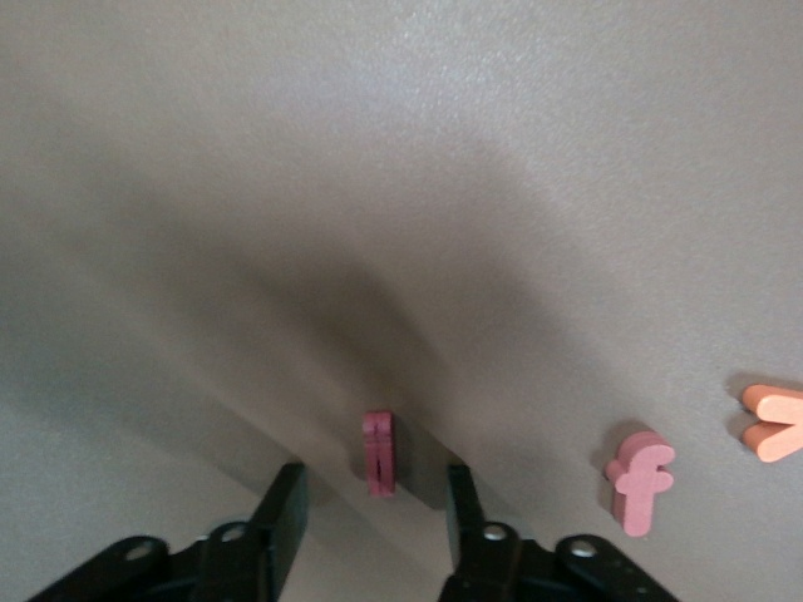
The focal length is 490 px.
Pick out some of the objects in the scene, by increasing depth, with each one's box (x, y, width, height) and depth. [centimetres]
orange foam letter: [743, 385, 60, 78]; 13.8 cm
dark pink foam piece: [363, 411, 32, 86]; 13.9 cm
dark pink foam piece: [605, 431, 70, 106]; 14.2 cm

